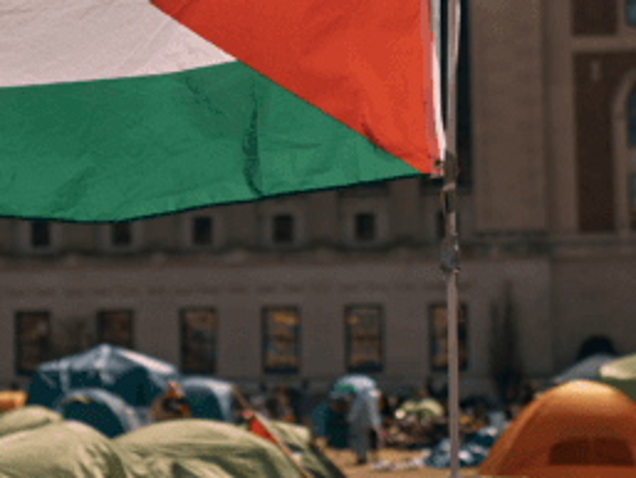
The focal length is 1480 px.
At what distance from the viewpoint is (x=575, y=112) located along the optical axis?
5579 centimetres

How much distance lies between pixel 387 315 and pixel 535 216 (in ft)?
21.2

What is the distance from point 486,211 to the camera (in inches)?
2154

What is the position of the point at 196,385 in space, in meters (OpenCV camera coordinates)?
(-2.81, 3.36, 34.40)

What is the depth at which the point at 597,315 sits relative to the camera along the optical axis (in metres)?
55.2

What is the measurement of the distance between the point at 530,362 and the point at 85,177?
47.3m

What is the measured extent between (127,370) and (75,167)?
2843 centimetres

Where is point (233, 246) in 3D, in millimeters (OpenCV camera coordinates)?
(-3162, 273, 55642)

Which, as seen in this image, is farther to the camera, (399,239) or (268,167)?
(399,239)

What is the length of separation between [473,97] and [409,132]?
1915 inches

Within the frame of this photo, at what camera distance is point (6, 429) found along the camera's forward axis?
20.3m

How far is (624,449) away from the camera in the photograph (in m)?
20.8

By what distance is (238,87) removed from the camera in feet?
24.3

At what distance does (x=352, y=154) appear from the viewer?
7.20m

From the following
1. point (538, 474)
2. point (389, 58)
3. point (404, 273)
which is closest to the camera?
point (389, 58)

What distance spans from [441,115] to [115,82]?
170 centimetres

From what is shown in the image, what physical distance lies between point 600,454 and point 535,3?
118 feet

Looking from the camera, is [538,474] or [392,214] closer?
[538,474]

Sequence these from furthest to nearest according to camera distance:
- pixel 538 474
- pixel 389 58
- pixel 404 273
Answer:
pixel 404 273 → pixel 538 474 → pixel 389 58

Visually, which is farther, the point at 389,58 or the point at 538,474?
the point at 538,474

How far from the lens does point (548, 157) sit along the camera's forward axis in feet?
182

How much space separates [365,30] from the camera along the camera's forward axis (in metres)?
7.32

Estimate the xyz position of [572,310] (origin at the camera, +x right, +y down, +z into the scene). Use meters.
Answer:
(9.18, 2.55, 55.27)
